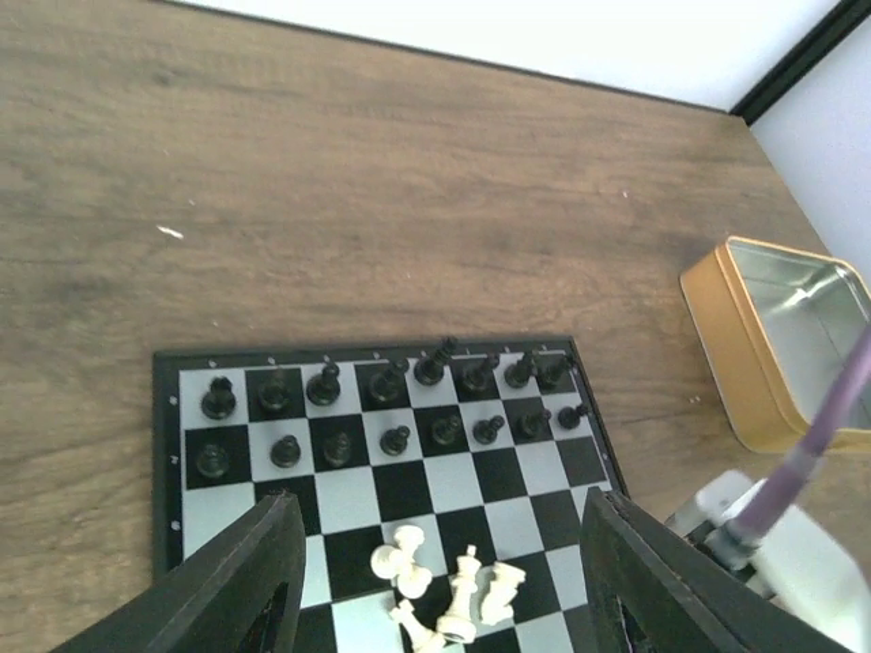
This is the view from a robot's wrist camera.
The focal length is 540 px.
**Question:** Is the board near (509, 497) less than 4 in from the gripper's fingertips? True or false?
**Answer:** False

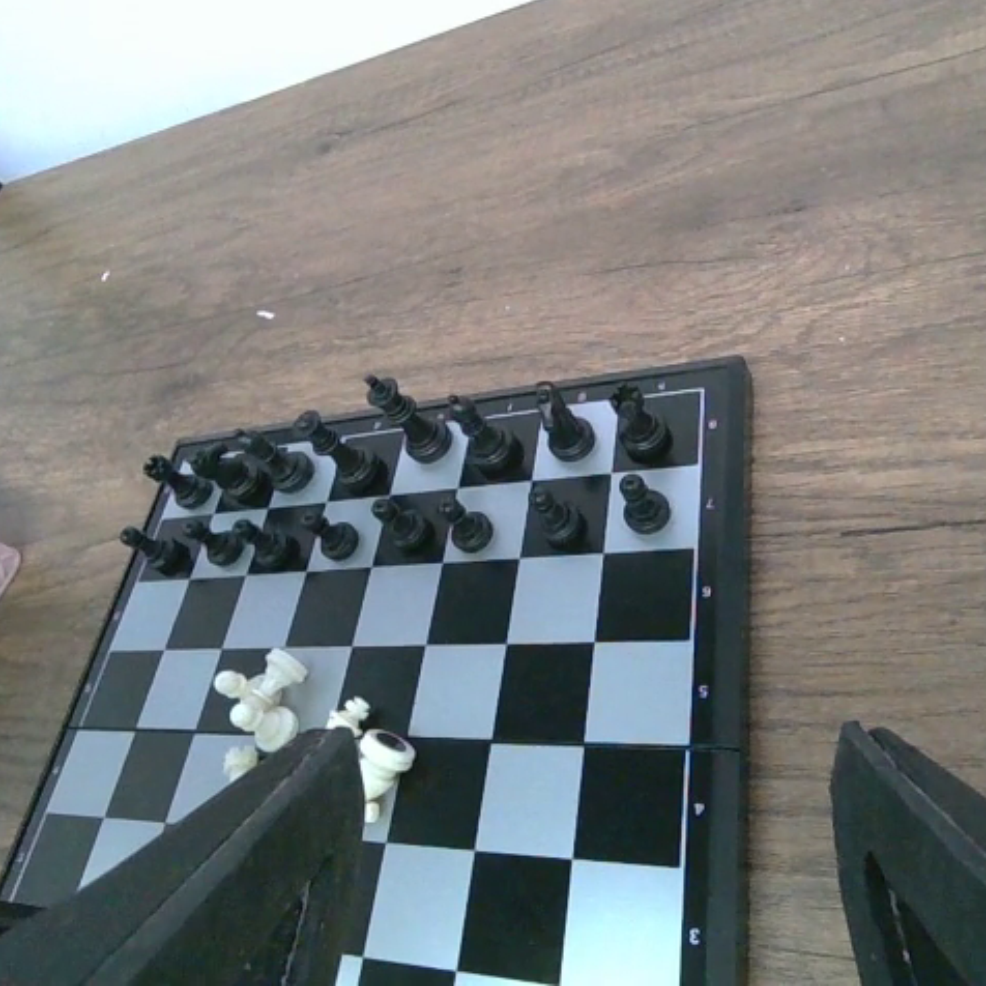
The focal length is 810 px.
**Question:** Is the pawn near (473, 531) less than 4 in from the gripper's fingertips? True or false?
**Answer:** False

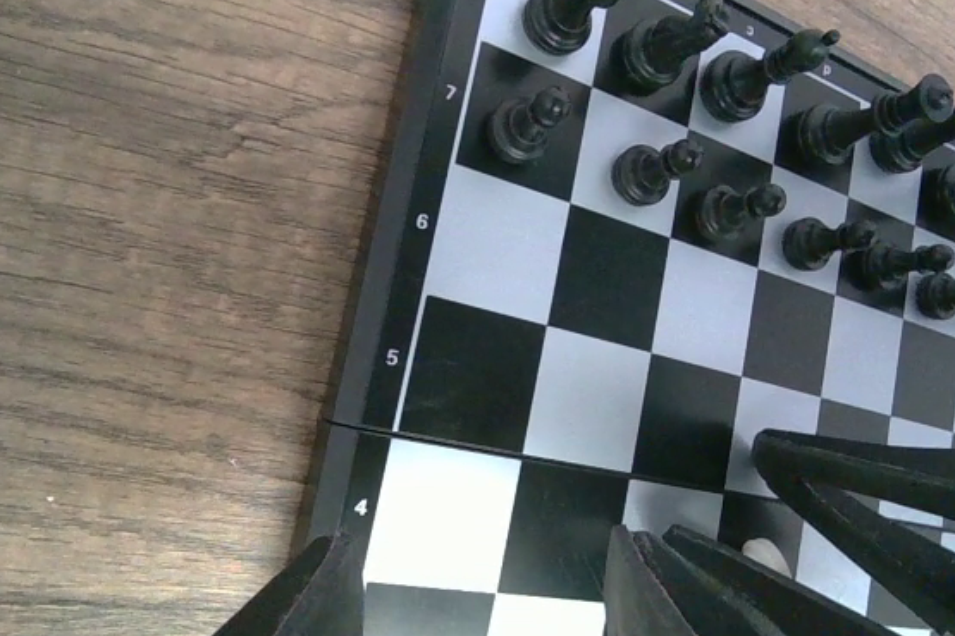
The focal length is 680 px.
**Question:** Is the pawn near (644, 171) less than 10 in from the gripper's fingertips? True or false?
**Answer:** True

